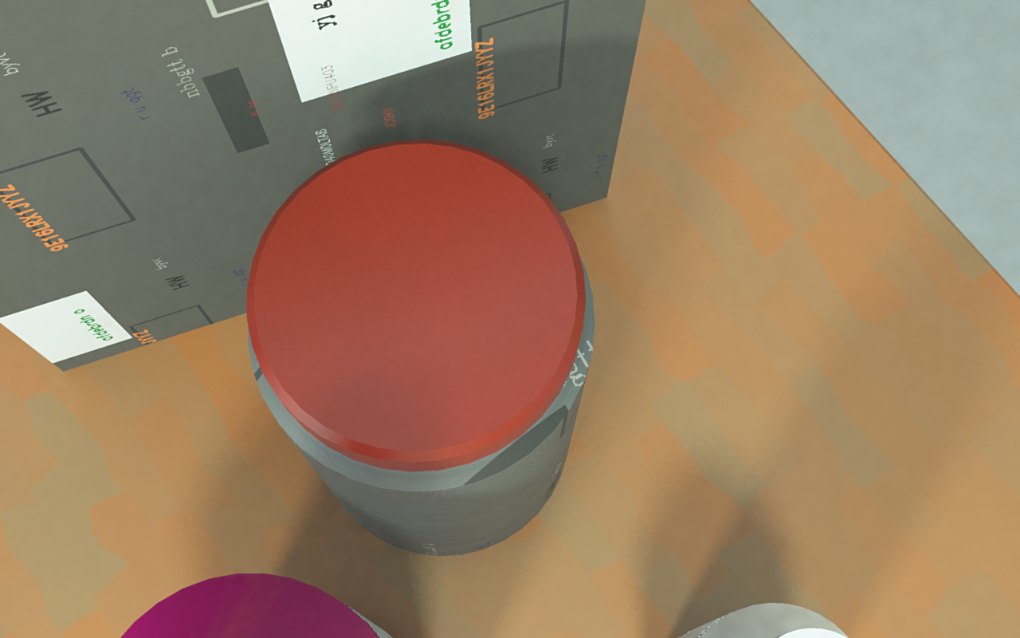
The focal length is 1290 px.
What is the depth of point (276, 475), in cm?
41.8
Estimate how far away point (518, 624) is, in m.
0.405
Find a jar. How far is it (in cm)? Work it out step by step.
Location: (424, 340)
Endpoints: (247, 301), (583, 384)
Span in the image = √((583 − 247)² + (384 − 301)²) = 346 px
Real span ≈ 7.8 cm
Distance = focal length × real span / span in the image = 1290 × 7.8 / 346 = 29.1 cm
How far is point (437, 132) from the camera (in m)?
0.353
